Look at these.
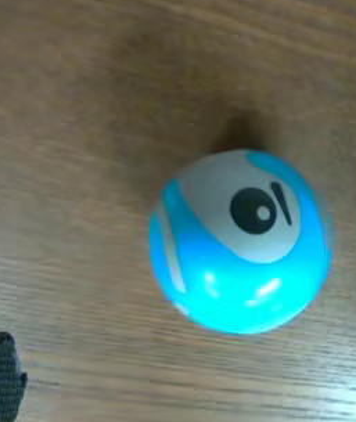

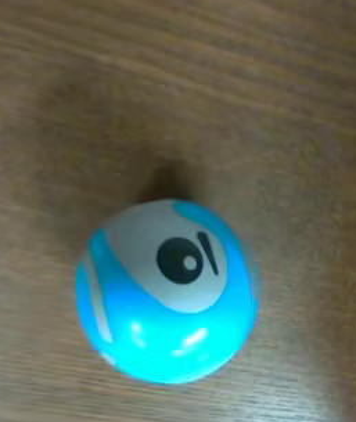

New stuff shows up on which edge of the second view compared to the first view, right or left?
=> Right.
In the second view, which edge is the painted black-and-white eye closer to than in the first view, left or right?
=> Left.
